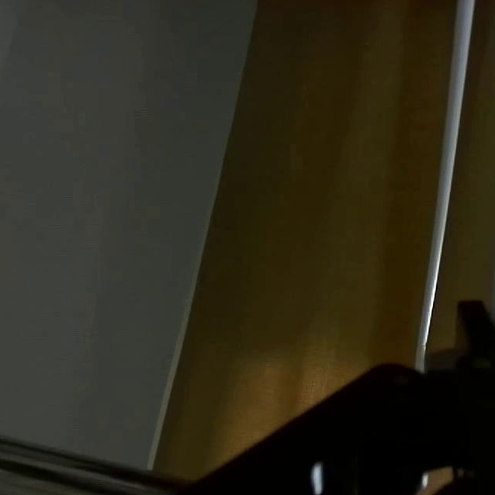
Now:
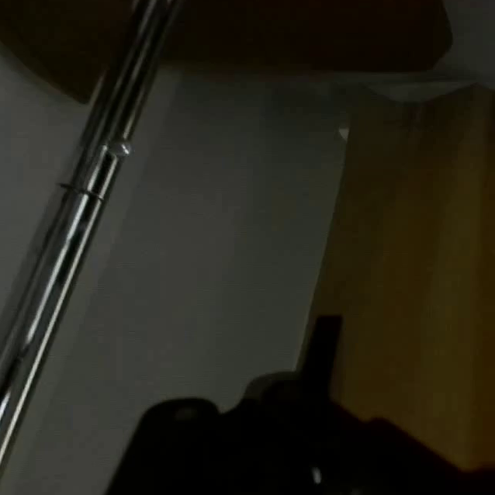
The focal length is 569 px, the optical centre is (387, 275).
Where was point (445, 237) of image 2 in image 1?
[362, 84]
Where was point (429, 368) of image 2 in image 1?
[342, 216]
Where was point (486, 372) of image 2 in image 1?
[395, 221]
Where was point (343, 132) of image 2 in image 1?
out of view
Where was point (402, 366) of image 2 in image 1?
[316, 214]
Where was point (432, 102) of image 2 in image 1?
out of view
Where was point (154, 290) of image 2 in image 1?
[52, 127]
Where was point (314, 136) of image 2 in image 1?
out of view
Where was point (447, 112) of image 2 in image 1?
out of view
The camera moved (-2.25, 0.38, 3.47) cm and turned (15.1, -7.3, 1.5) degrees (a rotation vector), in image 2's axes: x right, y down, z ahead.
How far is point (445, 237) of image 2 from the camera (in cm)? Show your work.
In image 1: (362, 84)
Lens distortion: small
Without the rotation = (362, 84) rotated by (-15.1, 7.3, -1.5) degrees = (432, 240)
Disparity in x = 432 - 445 = -13 px
Pixels from centre = 432 - 387 = 45 px
Depth = (focal length × move right - pixels from centre × move ahead) / disparity = (569 × (-2.25) - 45 × 3.47) / (-13) = (-1280.25 - 156.15) / (-13) = -1436.4 / (-13) = 110.5 cm
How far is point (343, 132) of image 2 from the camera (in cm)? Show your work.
In image 1: out of view, so can't triangulate
Depth by eye ≈ 146.7 cm
